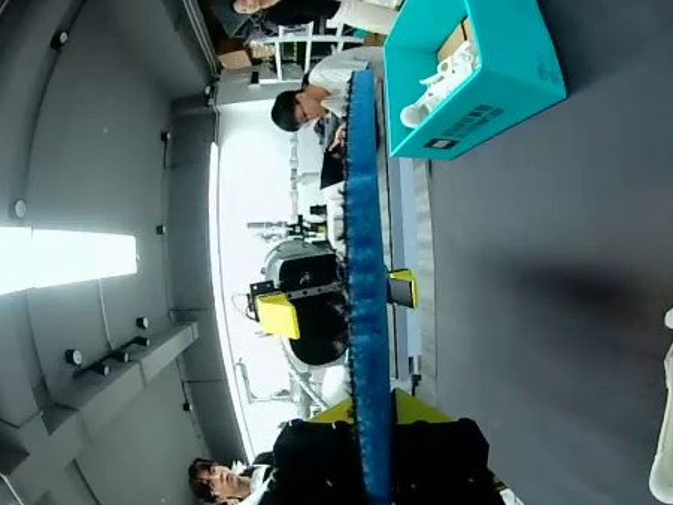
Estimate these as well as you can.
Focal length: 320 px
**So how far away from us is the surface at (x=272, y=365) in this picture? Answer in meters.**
4.644 m

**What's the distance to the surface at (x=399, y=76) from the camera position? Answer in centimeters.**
62.7 cm

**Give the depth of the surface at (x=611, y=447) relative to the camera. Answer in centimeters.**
20.8 cm

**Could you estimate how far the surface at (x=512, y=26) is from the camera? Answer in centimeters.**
27.4 cm

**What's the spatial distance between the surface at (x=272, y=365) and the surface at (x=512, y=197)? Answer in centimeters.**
477.5 cm

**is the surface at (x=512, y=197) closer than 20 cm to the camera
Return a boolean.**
False

